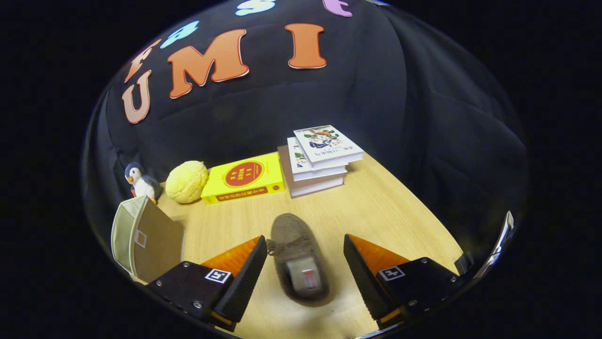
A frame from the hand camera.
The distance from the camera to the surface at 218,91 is 45.0 cm.
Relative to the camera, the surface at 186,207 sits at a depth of 39.6 cm.
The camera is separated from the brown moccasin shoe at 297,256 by 20.8 cm.
